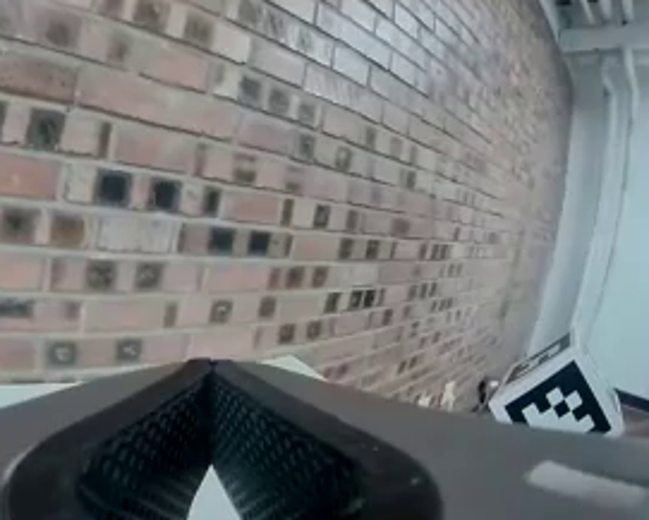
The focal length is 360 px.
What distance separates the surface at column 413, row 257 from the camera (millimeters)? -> That's 1037mm.
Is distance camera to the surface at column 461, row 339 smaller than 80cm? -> no
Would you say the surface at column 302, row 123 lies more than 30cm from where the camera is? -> yes
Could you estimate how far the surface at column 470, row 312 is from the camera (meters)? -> Close to 1.568m.
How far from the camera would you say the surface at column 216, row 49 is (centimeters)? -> That's 44.8cm.
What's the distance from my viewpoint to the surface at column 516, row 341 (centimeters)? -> I'd estimate 263.2cm.
